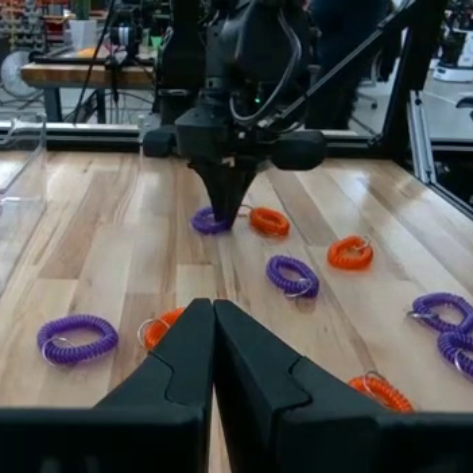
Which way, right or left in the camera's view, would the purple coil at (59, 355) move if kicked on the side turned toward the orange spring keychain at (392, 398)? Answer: Left
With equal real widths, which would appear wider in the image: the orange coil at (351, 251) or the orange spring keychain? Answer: The orange spring keychain
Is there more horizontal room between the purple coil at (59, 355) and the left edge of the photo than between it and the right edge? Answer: No
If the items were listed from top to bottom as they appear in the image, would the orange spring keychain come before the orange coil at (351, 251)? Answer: No
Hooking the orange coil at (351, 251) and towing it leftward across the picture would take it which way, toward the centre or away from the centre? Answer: Toward the centre
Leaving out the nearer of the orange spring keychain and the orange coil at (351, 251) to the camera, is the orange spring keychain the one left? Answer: No
